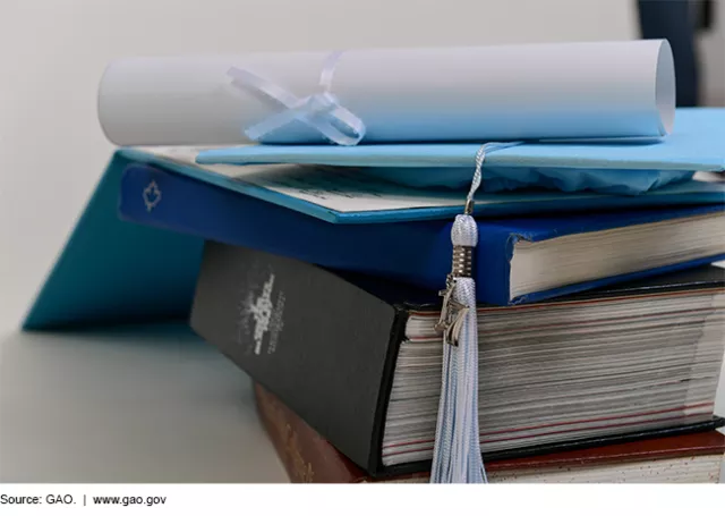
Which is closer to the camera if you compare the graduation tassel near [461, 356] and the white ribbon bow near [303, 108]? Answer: The graduation tassel
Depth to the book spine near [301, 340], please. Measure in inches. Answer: 26.2 in
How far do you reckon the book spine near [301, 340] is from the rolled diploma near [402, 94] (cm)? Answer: 12.5 cm
